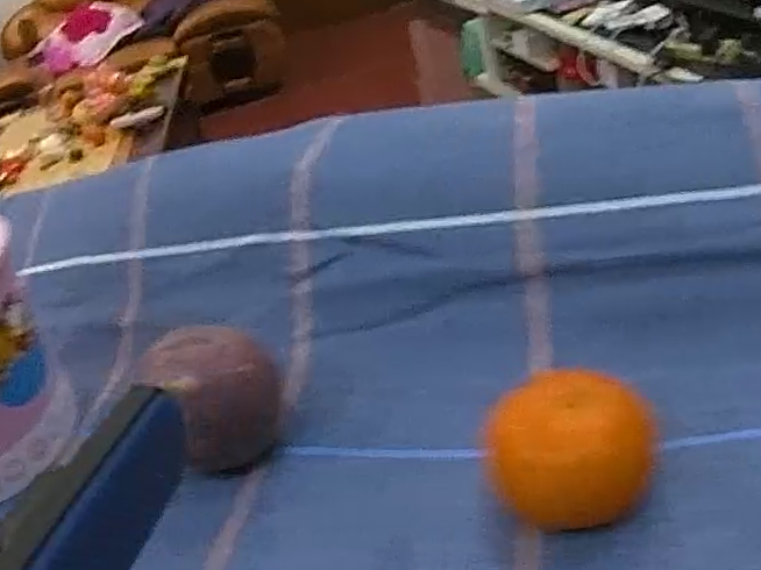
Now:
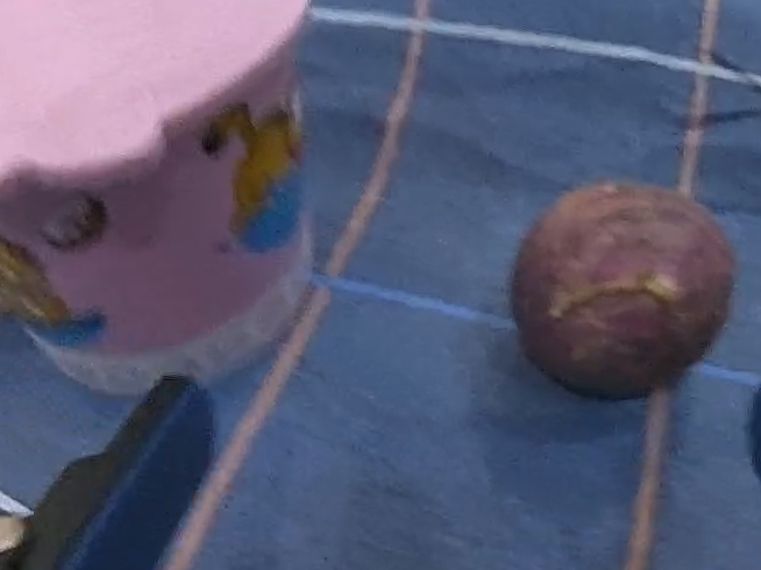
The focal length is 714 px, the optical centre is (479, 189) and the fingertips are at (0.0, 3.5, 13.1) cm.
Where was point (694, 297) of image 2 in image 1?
[209, 387]
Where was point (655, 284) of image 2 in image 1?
[179, 383]
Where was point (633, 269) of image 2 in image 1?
[165, 377]
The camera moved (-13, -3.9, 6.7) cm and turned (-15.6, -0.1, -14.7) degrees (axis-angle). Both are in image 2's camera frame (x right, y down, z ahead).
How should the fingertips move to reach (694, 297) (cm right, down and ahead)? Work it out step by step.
Same point in image 1: (209, 387)
Lens distortion: too large to triangulate
Depth by eye ≈ 13.7 cm
Right of the camera ≈ 4.3 cm
Down from the camera ≈ 2.2 cm
From the fingertips = (right, down, depth) - fingertips = (4.3, 2.2, 13.7) - (0.0, 3.5, 13.1) = (4.3, -1.3, 0.6) cm
Would the fingertips close on that exact spot? maybe
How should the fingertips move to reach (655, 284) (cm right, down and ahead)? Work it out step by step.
Same point in image 1: (179, 383)
Lens distortion: too large to triangulate
Depth by eye ≈ 13.6 cm
Right of the camera = (x - centre x) * depth / focal length = (655 - 479) * 13.6 / 714 = 3.4 cm
Down from the camera = (y - centre y) * depth / focal length = (284 - 189) * 13.6 / 714 = 1.8 cm
From the fingertips = (right, down, depth) - fingertips = (3.4, 1.8, 13.6) - (0.0, 3.5, 13.1) = (3.4, -1.7, 0.5) cm
Would the fingertips close on that exact spot? maybe
